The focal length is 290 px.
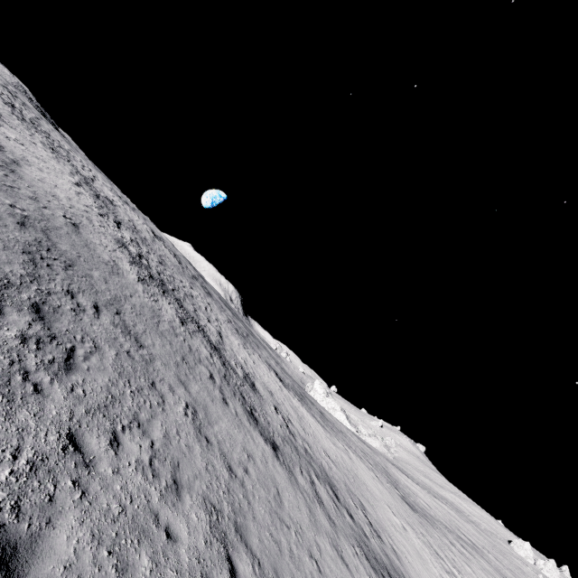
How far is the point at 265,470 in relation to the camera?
1228 cm

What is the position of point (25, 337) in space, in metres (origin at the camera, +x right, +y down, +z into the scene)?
(-6.24, 1.14, 6.85)

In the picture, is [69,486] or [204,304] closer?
[69,486]

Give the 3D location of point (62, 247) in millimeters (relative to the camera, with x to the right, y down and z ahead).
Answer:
(-9565, -1737, 12219)

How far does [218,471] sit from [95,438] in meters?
4.43

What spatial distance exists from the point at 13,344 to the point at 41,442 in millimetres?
2461

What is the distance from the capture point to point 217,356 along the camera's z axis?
19641mm

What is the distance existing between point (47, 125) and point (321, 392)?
73.9 meters

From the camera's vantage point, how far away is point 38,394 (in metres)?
6.01

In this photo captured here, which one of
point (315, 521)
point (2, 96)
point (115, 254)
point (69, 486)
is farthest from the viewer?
point (2, 96)

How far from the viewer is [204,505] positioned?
7684 mm

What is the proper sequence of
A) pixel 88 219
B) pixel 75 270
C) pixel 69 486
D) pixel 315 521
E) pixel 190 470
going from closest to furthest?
1. pixel 69 486
2. pixel 190 470
3. pixel 75 270
4. pixel 315 521
5. pixel 88 219

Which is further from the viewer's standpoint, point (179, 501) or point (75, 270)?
point (75, 270)

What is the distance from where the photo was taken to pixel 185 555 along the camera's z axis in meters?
6.09

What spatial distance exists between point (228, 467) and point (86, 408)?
5.45 m

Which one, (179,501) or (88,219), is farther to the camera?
(88,219)

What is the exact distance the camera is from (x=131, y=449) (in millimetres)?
7023

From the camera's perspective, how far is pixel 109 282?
1372cm

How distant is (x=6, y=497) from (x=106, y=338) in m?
5.98

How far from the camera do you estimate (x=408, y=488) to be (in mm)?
40656

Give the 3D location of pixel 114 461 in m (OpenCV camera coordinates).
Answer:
(-3.84, 3.80, 6.35)

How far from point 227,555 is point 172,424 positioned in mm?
3805

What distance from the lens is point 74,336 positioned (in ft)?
27.5
